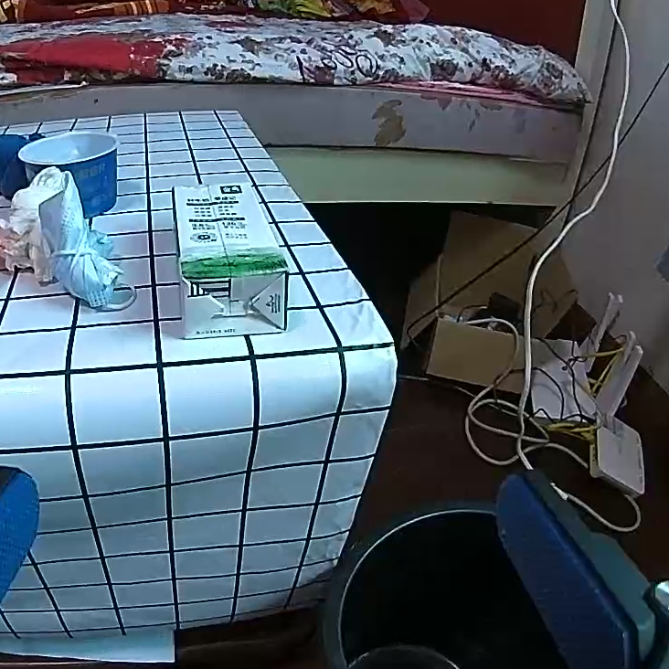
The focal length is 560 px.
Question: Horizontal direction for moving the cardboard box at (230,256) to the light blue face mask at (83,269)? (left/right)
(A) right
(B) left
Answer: B

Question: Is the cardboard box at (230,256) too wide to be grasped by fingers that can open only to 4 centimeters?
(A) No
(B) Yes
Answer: B

